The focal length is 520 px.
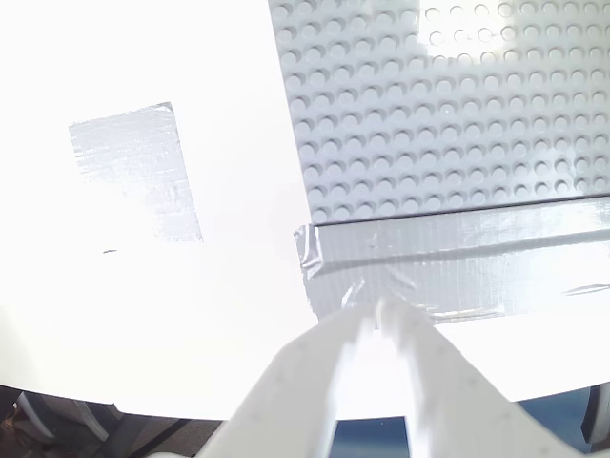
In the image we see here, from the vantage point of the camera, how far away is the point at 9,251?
22.4 cm

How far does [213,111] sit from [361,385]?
13.6 centimetres

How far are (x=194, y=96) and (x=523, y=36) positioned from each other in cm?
11.6

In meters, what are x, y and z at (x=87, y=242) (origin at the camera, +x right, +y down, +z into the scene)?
(-0.105, 0.016, 0.211)

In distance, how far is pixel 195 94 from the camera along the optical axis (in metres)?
0.18

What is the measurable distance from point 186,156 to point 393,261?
3.38 inches

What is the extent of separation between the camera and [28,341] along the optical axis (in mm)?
253

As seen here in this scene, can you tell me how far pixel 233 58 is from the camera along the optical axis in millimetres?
169

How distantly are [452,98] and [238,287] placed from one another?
112mm

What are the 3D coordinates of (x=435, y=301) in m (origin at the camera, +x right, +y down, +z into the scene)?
(0.044, 0.037, 0.195)

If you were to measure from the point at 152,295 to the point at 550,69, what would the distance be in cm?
18.5

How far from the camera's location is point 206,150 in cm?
18.4

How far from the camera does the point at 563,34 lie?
0.477 ft

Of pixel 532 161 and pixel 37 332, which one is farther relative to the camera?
pixel 37 332

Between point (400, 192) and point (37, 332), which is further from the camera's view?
point (37, 332)

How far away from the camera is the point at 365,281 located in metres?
0.20

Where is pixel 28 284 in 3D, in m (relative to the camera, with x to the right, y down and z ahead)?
(-0.156, 0.042, 0.231)

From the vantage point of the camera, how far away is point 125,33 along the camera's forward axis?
0.17 meters

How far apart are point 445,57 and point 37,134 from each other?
169 mm

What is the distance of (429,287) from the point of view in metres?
0.19
